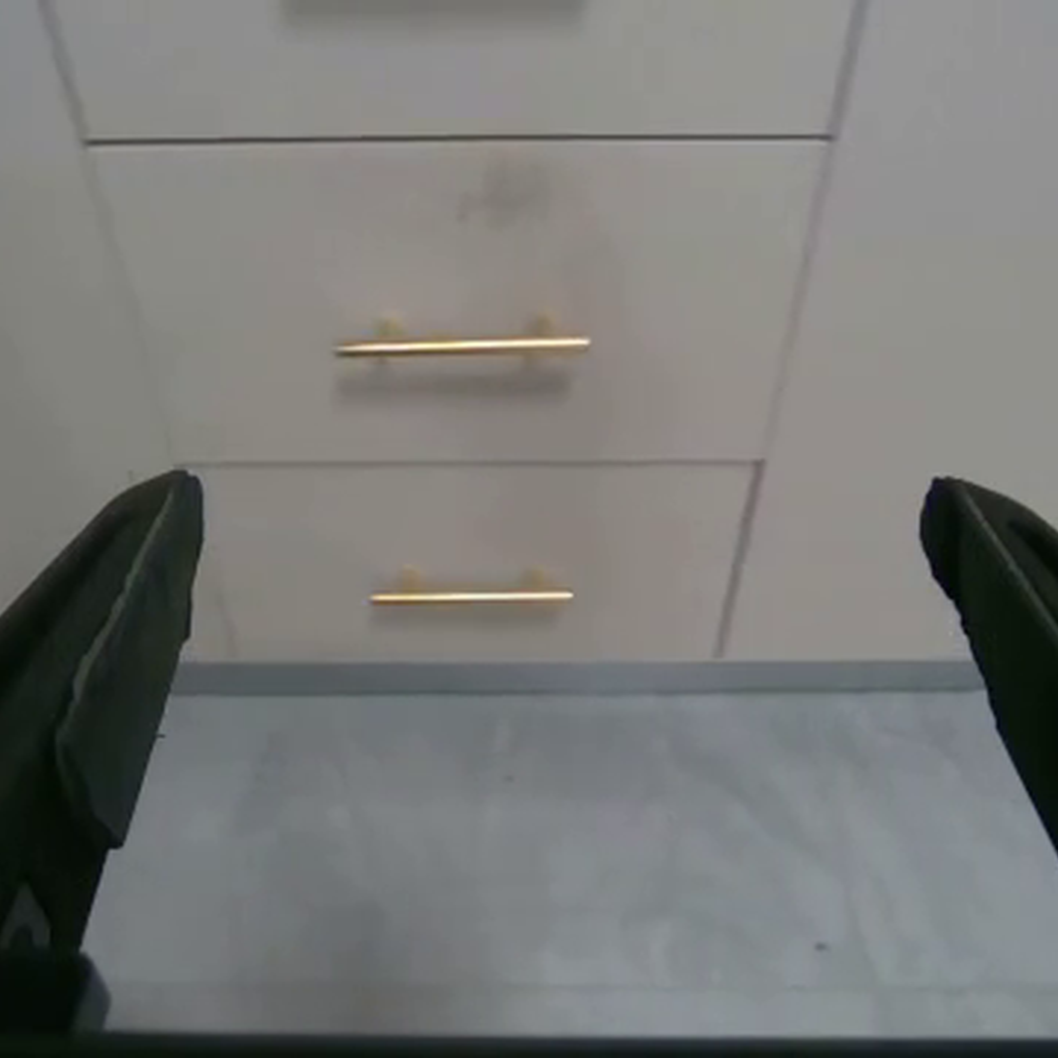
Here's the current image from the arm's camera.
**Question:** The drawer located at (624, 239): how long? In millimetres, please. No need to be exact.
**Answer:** Somewhere around 377 mm.

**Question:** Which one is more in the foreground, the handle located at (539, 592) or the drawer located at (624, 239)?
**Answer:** That would be the drawer.

